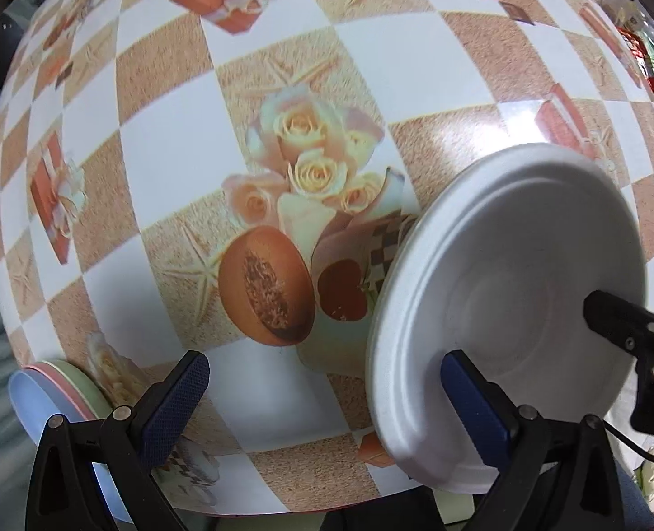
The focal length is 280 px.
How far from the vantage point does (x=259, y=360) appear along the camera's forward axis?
0.12 m

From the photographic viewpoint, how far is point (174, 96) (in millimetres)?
108

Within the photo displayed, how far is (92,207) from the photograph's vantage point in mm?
116

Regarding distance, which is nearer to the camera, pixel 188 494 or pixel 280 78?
pixel 280 78

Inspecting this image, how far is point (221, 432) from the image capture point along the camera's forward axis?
0.13 metres

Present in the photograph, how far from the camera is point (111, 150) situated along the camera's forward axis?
112mm

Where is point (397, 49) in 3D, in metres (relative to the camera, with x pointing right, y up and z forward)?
(0.034, 0.105, 0.103)

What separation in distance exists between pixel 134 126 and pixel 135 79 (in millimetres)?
35

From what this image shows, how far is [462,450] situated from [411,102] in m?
0.15

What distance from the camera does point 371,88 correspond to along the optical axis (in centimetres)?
10.6

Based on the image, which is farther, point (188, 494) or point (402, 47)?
point (188, 494)

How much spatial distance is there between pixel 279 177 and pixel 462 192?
0.07 m

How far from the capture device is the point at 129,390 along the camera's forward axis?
127 millimetres

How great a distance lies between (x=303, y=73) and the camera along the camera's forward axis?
10.6cm

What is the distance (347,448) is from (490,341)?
0.291 ft

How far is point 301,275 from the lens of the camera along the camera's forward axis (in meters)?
0.12

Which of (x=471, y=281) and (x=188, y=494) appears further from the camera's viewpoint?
(x=188, y=494)

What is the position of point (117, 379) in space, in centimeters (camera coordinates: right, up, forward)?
(-13.0, -6.9, 12.7)

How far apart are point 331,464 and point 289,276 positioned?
105mm

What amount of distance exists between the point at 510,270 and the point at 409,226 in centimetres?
4.9

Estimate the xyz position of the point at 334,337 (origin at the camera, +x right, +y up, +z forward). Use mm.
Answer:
(3, -31, 118)
